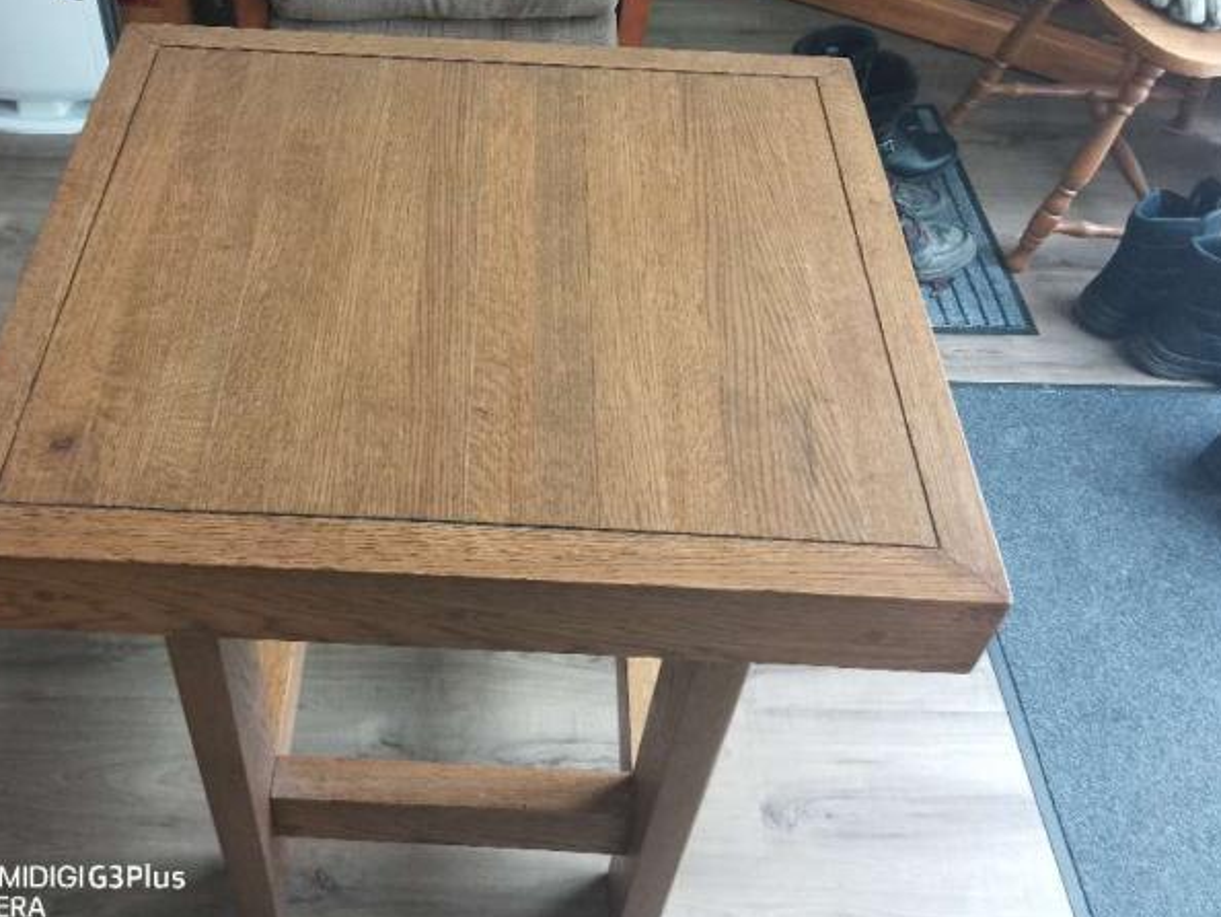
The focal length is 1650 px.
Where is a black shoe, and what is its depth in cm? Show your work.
Location: (1150, 258)
Endpoints: (1086, 329), (1217, 181)
Size in the image = √((1217 - 1086)² + (329 - 181)²) = 198 px
Real size ≈ 28.7 cm
Depth = focal length · real size / size in the image = 1650 · 28.7 / 198 = 239.2 cm
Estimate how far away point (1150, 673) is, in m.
2.06
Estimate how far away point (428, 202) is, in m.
1.67
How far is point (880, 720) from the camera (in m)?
2.01
